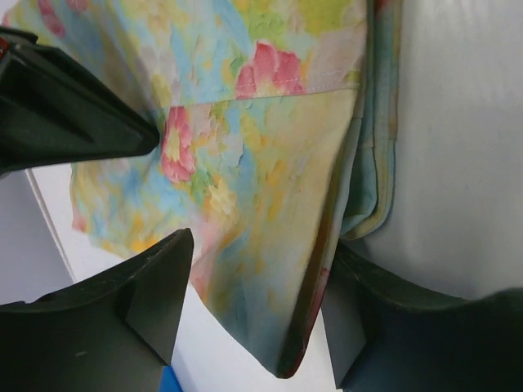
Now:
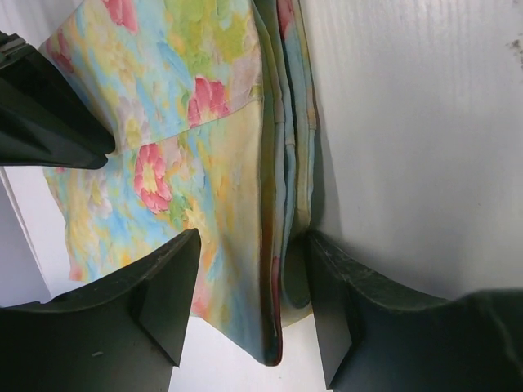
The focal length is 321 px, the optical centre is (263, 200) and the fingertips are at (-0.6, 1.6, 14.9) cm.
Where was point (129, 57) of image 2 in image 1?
[168, 2]
